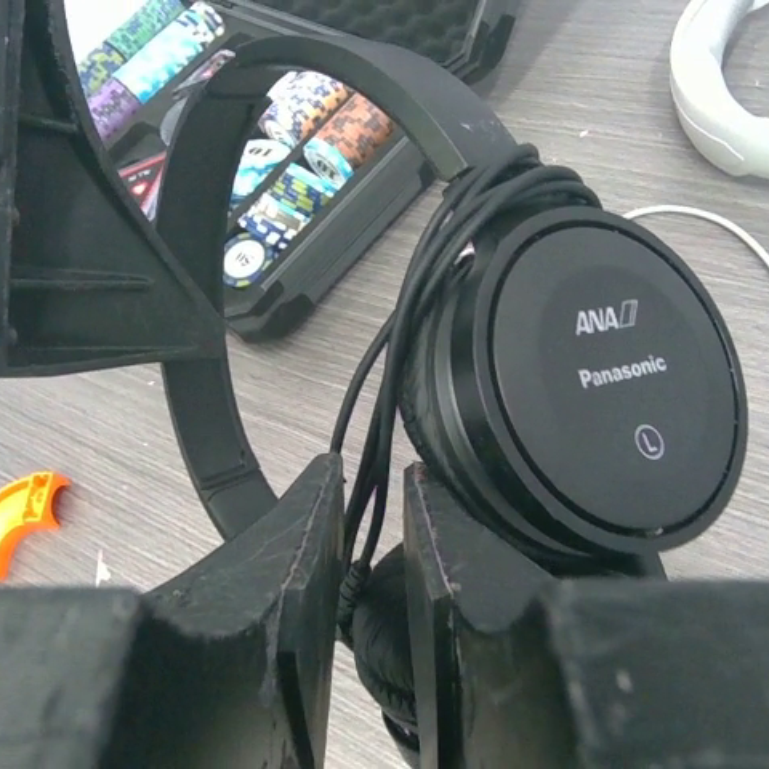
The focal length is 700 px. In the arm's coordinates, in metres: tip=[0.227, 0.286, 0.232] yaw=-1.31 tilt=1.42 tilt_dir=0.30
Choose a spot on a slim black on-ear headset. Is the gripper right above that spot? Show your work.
Slim black on-ear headset: pixel (564, 391)
Going straight down, the gripper lands at: (507, 655)
Offset right in the picture ~ 0.044 m
Offset up in the picture ~ 0.008 m
Picture right, in the arm's axes = (cos(yaw), sin(yaw)) = (cos(-1.31), sin(-1.31)) = (0.258, -0.966)
Picture up, in the arm's axes = (-sin(yaw), cos(yaw)) = (0.966, 0.258)
Move = offset right * picture right + offset up * picture up = 0.044 * (0.258, -0.966) + 0.008 * (0.966, 0.258) = (0.019, -0.040) m
New position = tip + move = (0.227, 0.286) + (0.019, -0.040) = (0.246, 0.246) m
Distance to move = sqrt(0.019**2 + (-0.040)**2) = 0.044 m
Lined up (within 0.02 m)? 0.044 >= 0.02, so no
